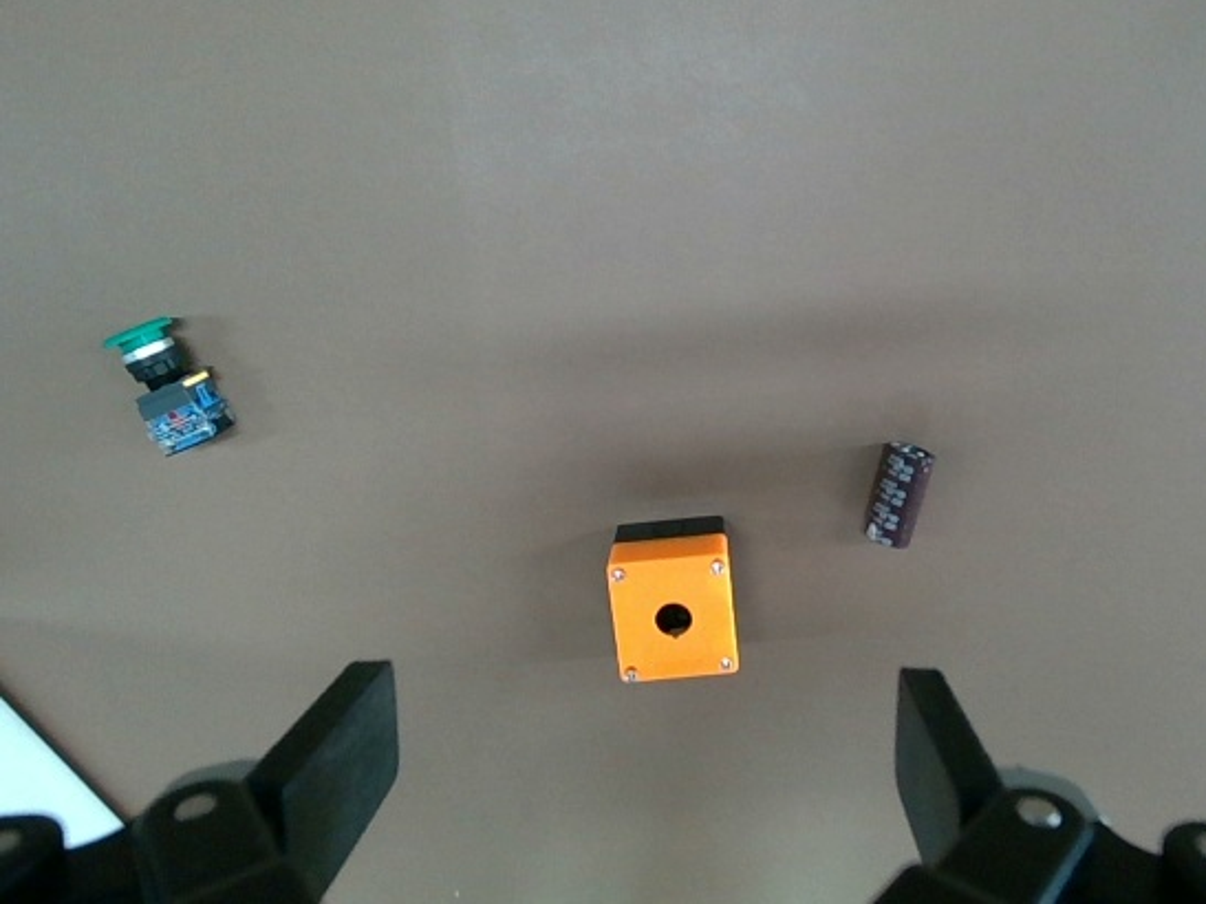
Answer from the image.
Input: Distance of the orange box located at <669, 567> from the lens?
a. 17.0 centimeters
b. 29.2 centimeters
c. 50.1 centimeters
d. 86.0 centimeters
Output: c
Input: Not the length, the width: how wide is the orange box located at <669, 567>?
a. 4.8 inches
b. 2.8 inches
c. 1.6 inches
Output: b
